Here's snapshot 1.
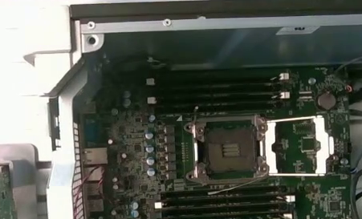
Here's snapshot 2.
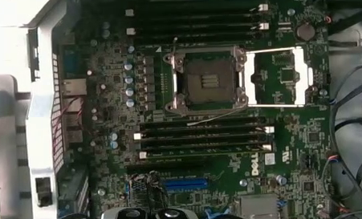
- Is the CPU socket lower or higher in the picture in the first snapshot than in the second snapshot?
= lower
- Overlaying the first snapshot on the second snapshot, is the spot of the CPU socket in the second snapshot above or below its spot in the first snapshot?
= above
